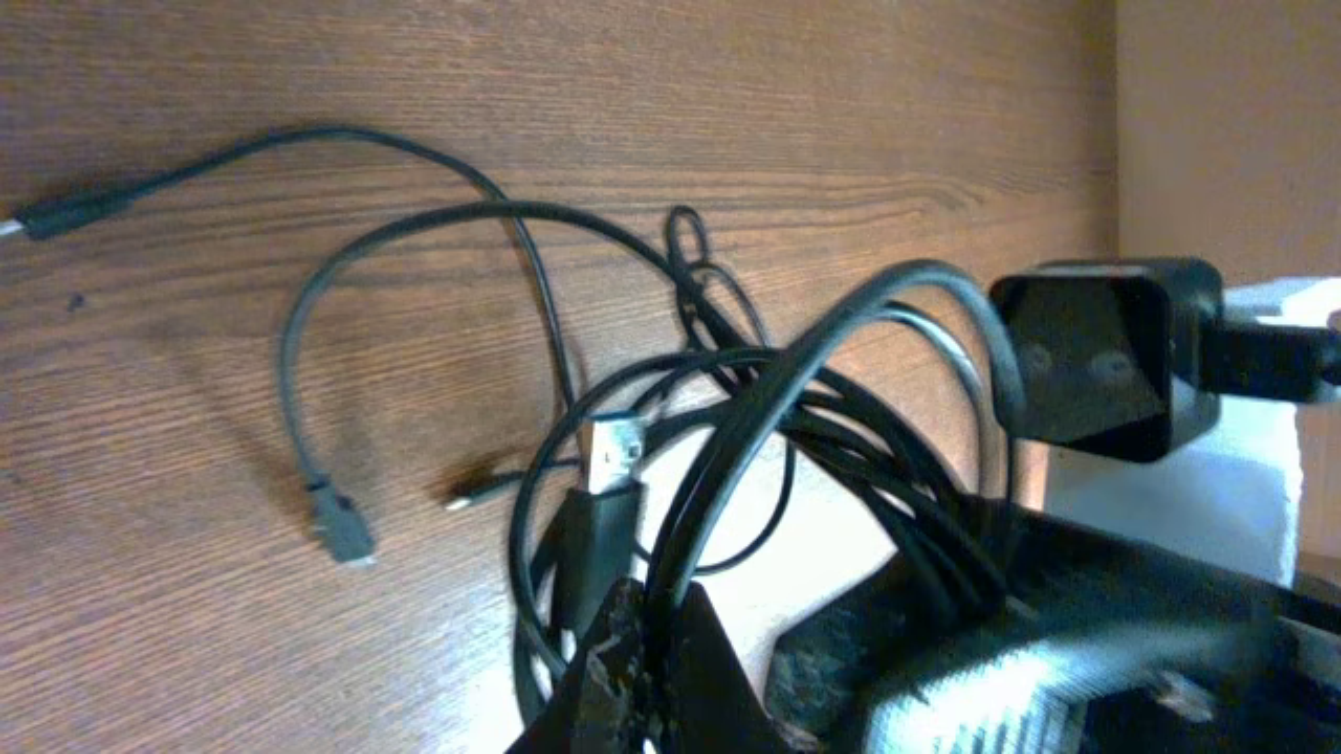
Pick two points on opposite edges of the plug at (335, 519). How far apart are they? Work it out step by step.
Actual size ≈ 2.9 cm
Edge pixels: (314, 487), (365, 564)
Apparent size = √((365 - 314)² + (564 - 487)²) = 92 px
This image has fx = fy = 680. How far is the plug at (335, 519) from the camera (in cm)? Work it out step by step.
Distance = focal length × actual size / apparent size = 680 × 2.9 / 92 = 21.4 cm
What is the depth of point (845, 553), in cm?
40.7
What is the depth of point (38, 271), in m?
0.161
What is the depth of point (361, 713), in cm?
21.7
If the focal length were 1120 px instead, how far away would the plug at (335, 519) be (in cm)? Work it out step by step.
Distance = focal length × actual size / apparent size = 1120 × 2.9 / 92 = 35.3 cm
